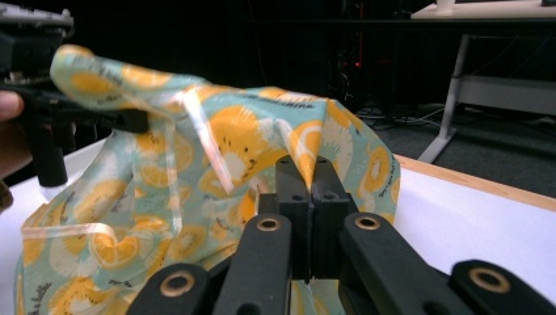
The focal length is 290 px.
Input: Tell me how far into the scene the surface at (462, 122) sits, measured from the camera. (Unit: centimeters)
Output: Approx. 180.7 centimeters.
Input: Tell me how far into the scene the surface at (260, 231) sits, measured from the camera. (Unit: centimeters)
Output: Approx. 6.7 centimeters.
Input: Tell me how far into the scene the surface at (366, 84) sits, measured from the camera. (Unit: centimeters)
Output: Approx. 207.6 centimeters.
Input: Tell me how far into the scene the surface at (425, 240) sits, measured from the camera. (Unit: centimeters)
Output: Approx. 33.2 centimeters.
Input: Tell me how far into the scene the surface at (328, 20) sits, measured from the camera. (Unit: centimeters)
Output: Approx. 115.8 centimeters.
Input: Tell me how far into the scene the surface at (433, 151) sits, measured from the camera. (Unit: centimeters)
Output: Approx. 154.3 centimeters.
